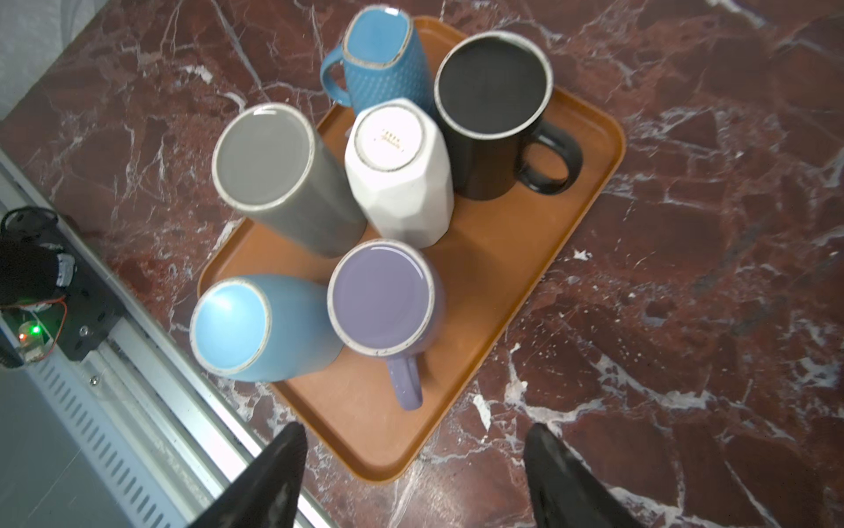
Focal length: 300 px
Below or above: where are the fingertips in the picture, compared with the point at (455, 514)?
Above.

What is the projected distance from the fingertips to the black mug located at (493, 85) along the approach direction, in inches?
7.0 in.

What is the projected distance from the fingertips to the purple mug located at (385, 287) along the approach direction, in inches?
4.4 in.

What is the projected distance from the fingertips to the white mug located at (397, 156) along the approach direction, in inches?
5.4 in.

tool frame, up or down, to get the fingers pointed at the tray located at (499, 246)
Down.

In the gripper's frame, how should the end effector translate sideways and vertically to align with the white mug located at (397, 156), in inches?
0.3 in left, 2.4 in up.

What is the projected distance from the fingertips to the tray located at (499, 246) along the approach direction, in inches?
7.7 in.

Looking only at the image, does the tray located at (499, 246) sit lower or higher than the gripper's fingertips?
Higher.

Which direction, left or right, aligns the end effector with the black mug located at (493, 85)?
Right.

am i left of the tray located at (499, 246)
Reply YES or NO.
YES.

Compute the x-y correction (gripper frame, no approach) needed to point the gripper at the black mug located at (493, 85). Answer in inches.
2.4 in right, 3.9 in up.

